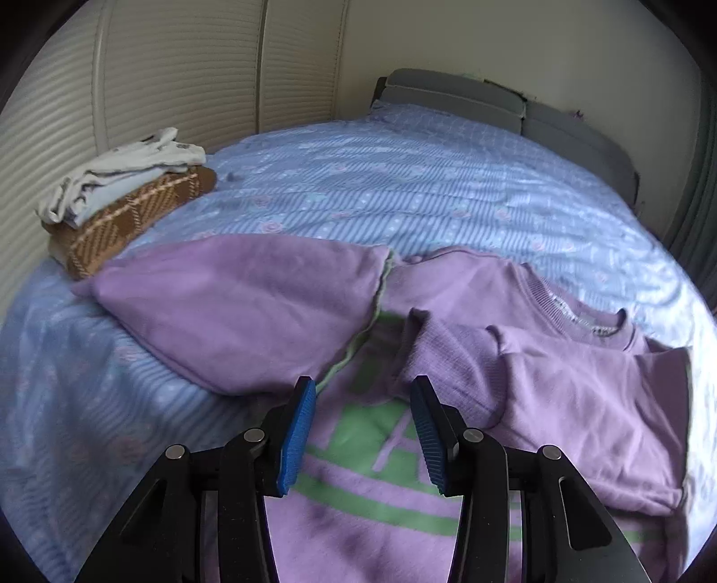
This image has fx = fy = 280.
the spot at column 382, row 284 depth value - 0.19m
range to the spot at column 526, row 122 - 1.16m
distance camera to the spot at column 267, row 168 - 0.38m
the spot at column 375, row 274 range from camera - 0.19m
less depth (the spot at column 129, row 299 vs the spot at column 300, row 523) - The spot at column 300, row 523
